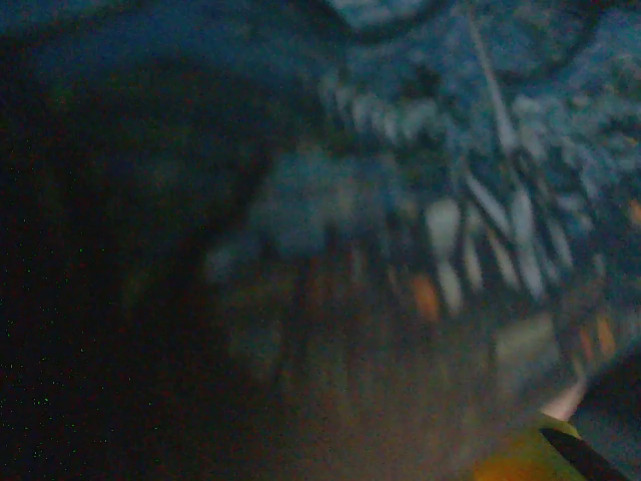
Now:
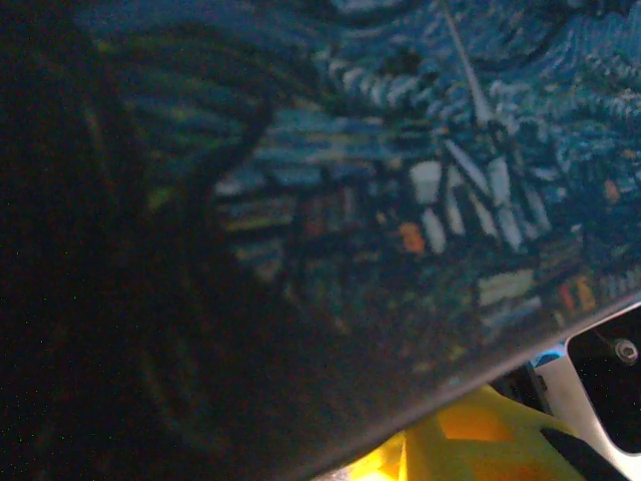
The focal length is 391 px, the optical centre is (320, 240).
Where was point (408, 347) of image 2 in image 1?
moved
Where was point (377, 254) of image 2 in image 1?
moved
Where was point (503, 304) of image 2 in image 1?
moved
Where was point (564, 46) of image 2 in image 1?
moved
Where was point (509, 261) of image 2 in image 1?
moved
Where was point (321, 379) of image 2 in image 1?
moved
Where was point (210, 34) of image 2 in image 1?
moved
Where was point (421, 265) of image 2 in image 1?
moved
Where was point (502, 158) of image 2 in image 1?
moved
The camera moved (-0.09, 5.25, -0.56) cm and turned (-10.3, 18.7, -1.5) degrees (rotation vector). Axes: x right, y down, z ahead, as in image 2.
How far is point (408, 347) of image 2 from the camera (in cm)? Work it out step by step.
In image 1: it moved, so can't triangulate
Depth ≈ 5.3 cm
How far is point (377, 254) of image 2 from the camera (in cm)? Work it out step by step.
In image 1: it moved, so can't triangulate
Depth ≈ 5.5 cm
